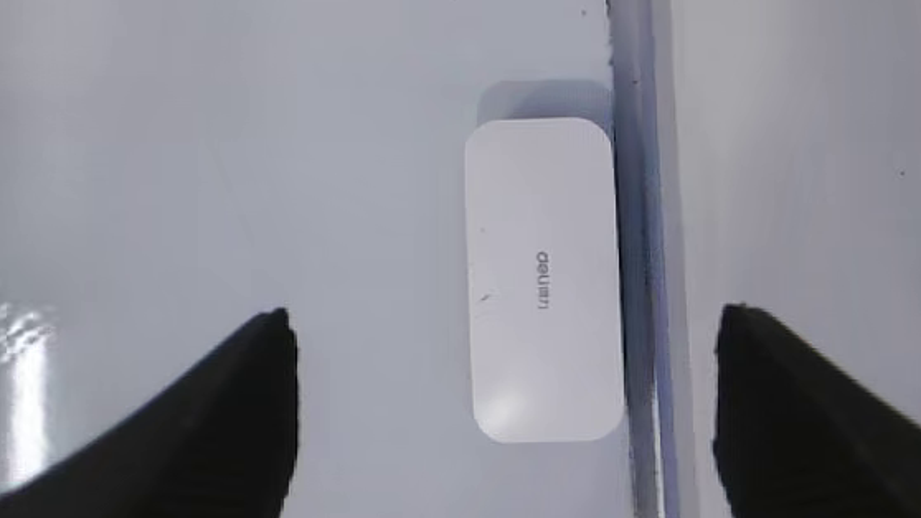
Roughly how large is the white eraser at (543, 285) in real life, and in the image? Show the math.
True size ≈ 13.8 cm
Edges: (538, 119), (549, 440)
Size in pixels = √((549 − 538)² + (440 − 119)²) = 321 px
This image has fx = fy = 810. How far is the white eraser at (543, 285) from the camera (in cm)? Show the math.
Depth = focal length × true size / size in pixels = 810 × 13.8 / 321 = 34.8 cm
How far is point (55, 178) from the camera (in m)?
0.37
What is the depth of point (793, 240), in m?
0.36
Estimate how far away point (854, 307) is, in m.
0.35
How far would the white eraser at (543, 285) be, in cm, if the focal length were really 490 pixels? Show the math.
Depth = focal length × true size / size in pixels = 490 × 13.8 / 321 = 21.1 cm
